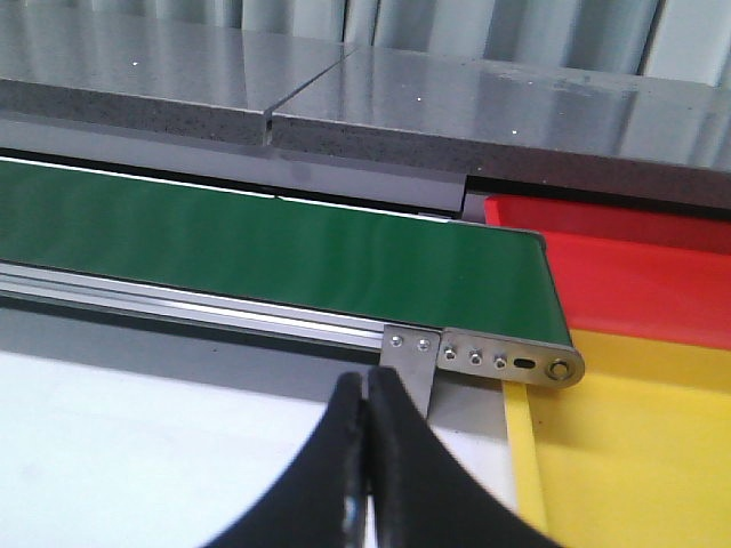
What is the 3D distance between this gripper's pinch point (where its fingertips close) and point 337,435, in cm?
3.1

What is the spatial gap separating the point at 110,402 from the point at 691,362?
389 millimetres

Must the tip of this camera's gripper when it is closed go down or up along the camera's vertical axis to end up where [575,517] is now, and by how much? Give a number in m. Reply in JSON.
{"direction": "down", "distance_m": 0.103}

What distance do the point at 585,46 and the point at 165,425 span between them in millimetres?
1097

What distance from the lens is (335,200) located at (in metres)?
0.662

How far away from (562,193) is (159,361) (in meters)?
0.446

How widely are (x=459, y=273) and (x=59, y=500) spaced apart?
26.5cm

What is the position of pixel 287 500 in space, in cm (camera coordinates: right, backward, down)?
(-0.9, -7.0, 3.0)

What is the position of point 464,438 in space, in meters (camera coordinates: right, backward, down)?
(0.062, -0.344, 0.109)

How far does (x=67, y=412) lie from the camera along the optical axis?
339mm

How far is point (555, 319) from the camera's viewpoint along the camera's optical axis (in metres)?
0.341

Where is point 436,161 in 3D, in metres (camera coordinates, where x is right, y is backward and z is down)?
(0.080, -0.600, -0.106)

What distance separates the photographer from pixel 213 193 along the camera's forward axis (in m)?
0.465

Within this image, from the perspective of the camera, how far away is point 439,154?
1.956ft

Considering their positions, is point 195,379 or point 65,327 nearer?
point 195,379

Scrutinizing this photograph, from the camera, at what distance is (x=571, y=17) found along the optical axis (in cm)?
110.1

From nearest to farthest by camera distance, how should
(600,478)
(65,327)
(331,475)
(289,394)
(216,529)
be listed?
(331,475) → (216,529) → (600,478) → (289,394) → (65,327)

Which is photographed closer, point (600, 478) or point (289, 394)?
point (600, 478)

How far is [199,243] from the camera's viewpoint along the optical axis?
1.278ft

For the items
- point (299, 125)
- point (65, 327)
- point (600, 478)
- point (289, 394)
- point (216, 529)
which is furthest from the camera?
point (299, 125)

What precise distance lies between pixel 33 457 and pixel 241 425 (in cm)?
11.1

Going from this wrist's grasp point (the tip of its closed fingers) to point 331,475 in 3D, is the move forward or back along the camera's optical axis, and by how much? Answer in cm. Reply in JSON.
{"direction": "back", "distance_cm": 4.1}

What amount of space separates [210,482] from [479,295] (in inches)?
7.55

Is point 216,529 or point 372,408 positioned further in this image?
point 216,529

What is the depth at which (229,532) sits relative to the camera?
64 mm

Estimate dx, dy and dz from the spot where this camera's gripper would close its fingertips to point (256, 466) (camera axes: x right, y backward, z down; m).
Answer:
(-0.062, -0.199, 0.083)

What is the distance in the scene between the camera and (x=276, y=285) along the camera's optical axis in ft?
1.145
